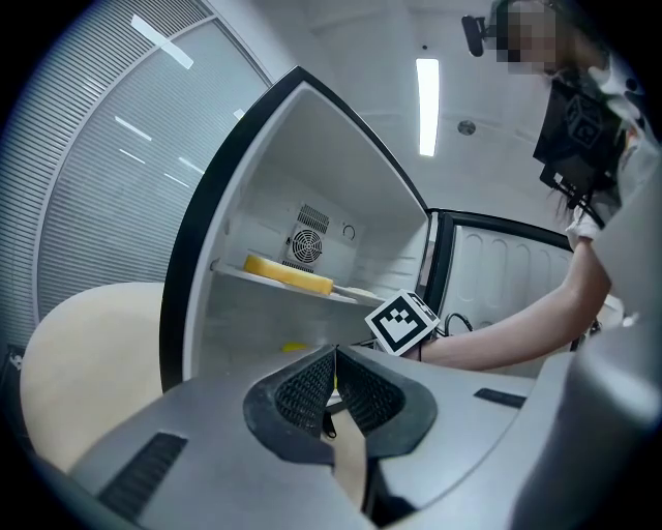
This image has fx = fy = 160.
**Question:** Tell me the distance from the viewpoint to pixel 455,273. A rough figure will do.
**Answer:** Looks like 28cm.

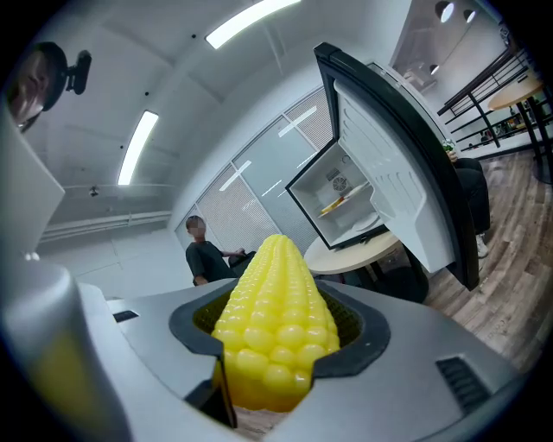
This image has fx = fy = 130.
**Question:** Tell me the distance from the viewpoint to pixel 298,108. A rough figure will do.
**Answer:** Looks like 153cm.

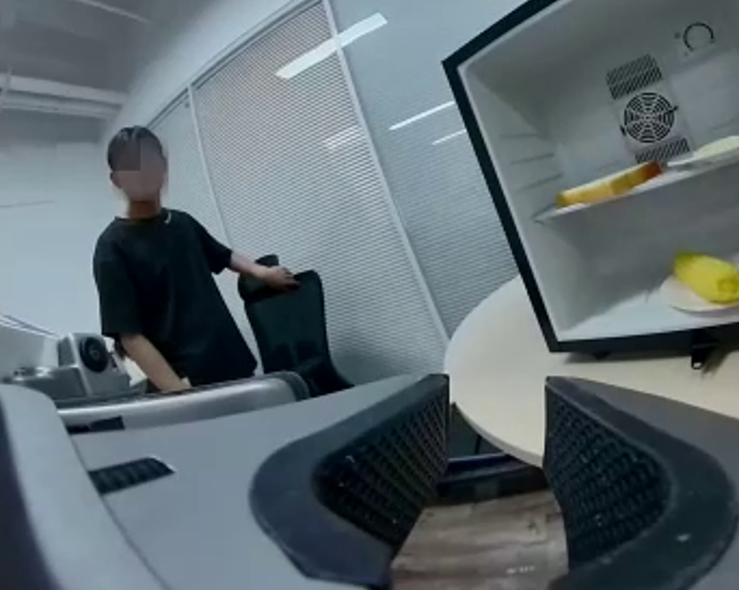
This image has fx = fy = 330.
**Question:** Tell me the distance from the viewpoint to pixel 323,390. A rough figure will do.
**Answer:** Looks like 140cm.

